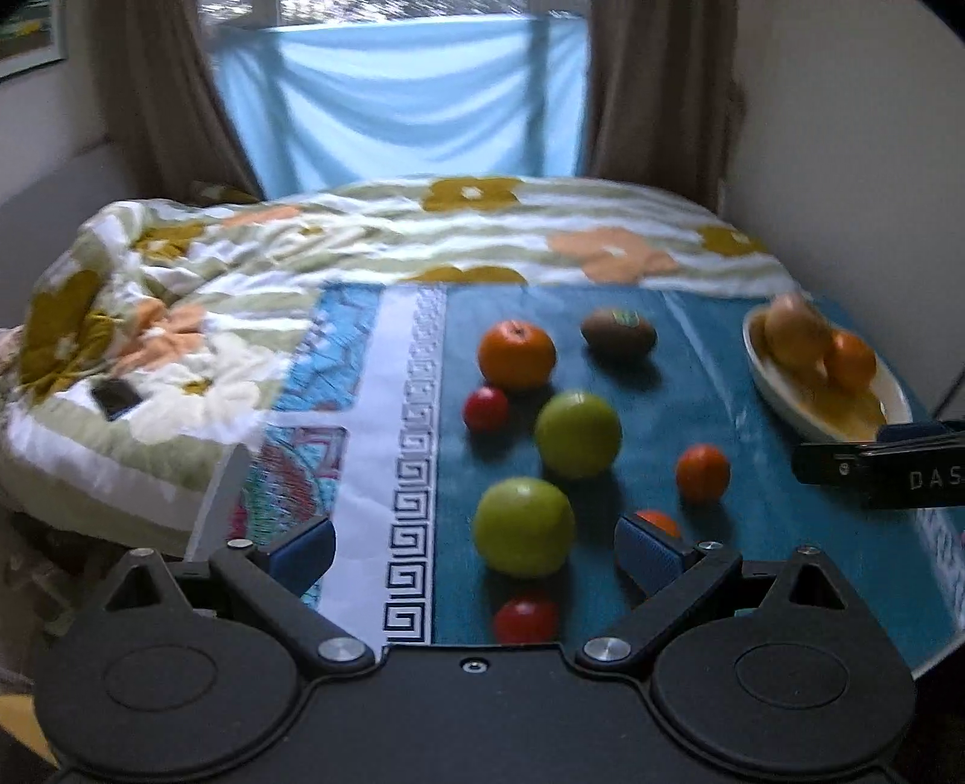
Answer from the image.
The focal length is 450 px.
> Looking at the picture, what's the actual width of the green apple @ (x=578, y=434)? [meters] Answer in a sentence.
I'd estimate 0.053 m.
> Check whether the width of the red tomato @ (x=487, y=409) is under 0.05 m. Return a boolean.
true
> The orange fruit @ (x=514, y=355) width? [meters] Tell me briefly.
Around 0.057 m, I'd say.
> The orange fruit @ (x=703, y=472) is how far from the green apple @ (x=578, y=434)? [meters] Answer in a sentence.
I'd say 0.086 m.
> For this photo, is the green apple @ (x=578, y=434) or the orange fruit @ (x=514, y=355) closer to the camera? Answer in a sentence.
It's the green apple.
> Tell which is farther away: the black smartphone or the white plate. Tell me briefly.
Probably the black smartphone.
